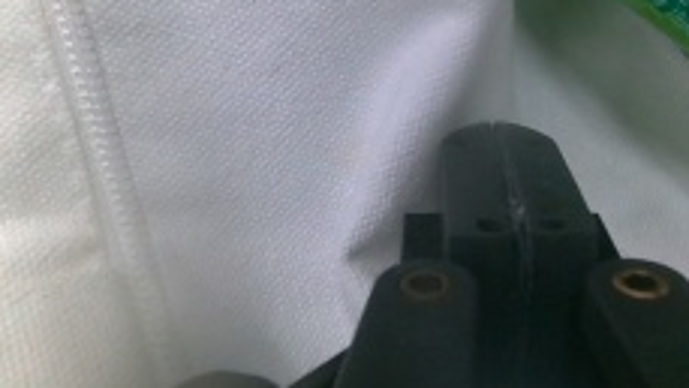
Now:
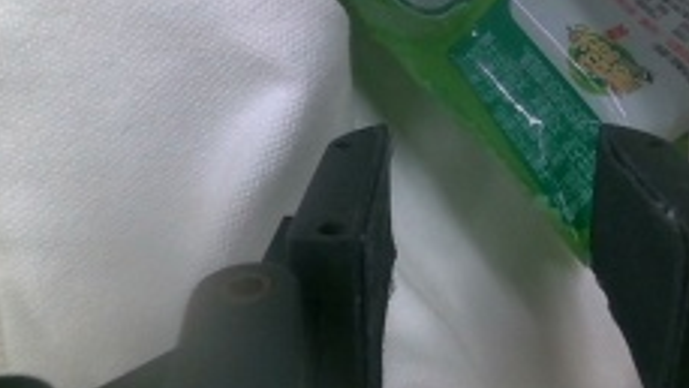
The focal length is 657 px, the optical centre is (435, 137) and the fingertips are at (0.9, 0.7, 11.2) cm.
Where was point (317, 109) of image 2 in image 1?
[488, 38]
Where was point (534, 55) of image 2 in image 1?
out of view
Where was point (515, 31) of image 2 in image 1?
out of view
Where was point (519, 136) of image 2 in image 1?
out of view
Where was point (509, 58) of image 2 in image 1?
out of view
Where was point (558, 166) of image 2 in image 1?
out of view
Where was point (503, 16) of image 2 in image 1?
out of view
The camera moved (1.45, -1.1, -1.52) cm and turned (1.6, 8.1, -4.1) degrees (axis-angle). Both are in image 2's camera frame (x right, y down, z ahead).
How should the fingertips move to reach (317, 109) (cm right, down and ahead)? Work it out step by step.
Match in image 1: (488, 38)
Lens distortion: small
Corrected for the turn = (488, 38) rotated by (-1.6, -8.1, 4.1) degrees = (401, 58)
Disparity in x = 401 - 317 = 84 px
Pixels from centre = 401 - 435 = -34 px
Depth = (focal length * move right - pixels from centre * move ahead) / disparity = (657 * 1.45 - (-34) * (-1.52)) / 84 = (952.65 - 51.68) / 84 = 900.97 / 84 = 10.7 cm
Right of the camera = (x - centre x) * depth / focal length = (317 - 435) * 10.7 / 657 = -1.9 cm
Down from the camera = (y - centre y) * depth / focal length = (109 - 137) * 10.7 / 657 = -0.5 cm
From the fingertips = (right, down, depth) - fingertips = (-1.9, -0.5, 10.7) - (0.9, 0.7, 11.2) = (-2.8, -1.2, -0.5) cm
Would the fingertips close on that exact spot? maybe
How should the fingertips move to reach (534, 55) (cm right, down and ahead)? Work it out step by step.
Match in image 1: out of view, so can't triangulate
Depth ≈ 13.9 cm
Right of the camera = (x - centre x) * depth / focal length = (534 - 435) * 13.9 / 657 = 2.1 cm
Down from the camera = (y - centre y) * depth / focal length = (55 - 137) * 13.9 / 657 = -1.7 cm
From the fingertips = (right, down, depth) - fingertips = (2.1, -1.7, 13.9) - (0.9, 0.7, 11.2) = (1.2, -2.4, 2.7) cm
Would the fingertips close on that exact spot? no
